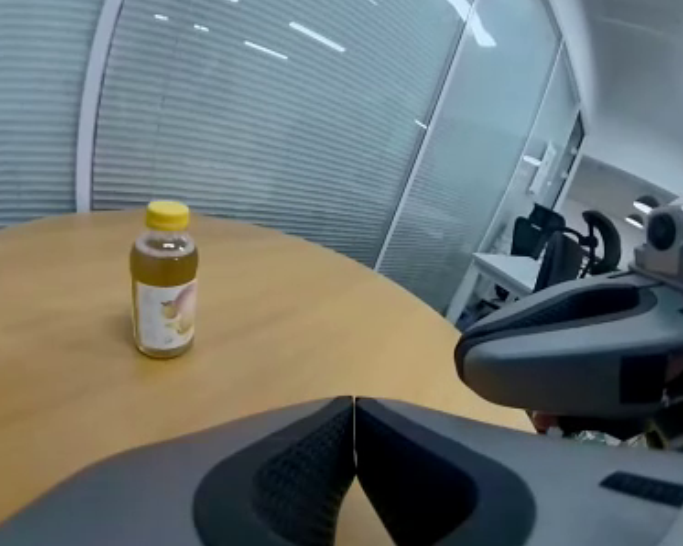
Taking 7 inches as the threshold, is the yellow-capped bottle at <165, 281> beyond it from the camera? Yes.
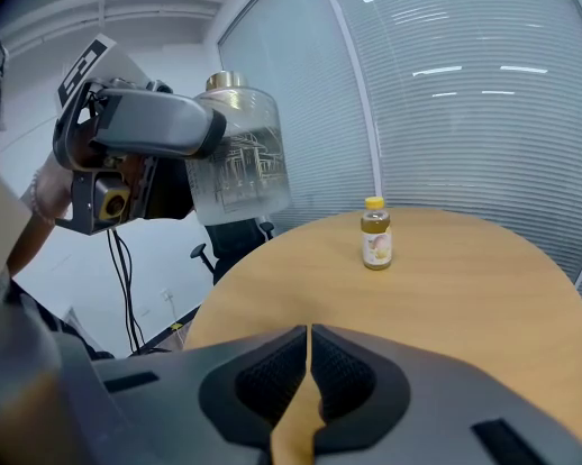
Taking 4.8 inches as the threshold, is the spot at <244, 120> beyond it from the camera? No.
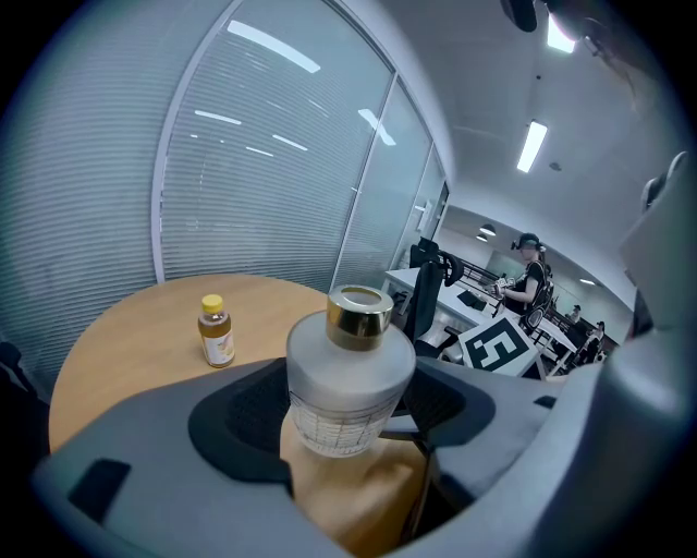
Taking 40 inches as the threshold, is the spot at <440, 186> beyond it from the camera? Yes.
